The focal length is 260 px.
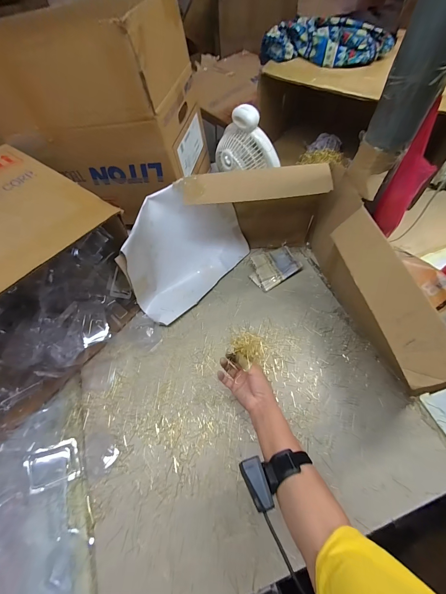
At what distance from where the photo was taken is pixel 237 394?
1.710 ft

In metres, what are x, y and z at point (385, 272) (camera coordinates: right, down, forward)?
(0.310, -0.047, 0.498)

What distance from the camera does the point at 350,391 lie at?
0.62m

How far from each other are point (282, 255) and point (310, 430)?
497 mm

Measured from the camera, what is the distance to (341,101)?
3.233ft

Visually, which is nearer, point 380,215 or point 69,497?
point 69,497

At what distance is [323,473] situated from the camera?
537 mm

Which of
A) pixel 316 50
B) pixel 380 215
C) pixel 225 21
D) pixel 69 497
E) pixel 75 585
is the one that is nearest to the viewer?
pixel 75 585

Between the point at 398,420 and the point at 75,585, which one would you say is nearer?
the point at 75,585

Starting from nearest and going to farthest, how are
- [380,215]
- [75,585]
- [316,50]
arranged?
[75,585]
[380,215]
[316,50]

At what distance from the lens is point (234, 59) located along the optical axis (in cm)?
161.0

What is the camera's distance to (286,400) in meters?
0.62

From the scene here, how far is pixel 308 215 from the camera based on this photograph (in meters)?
0.82

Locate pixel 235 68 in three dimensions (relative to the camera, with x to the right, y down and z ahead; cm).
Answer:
(7.2, -136.2, 156.1)

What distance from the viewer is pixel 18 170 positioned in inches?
25.27

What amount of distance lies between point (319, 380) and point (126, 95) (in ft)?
2.56

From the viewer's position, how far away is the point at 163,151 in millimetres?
655

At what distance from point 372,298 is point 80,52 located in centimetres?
75.6

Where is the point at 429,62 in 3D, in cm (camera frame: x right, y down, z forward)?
(31.6, -35.8, 40.0)

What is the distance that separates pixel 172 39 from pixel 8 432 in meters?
0.98

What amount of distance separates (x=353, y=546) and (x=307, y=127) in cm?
129.8

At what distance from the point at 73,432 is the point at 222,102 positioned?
1.58 m
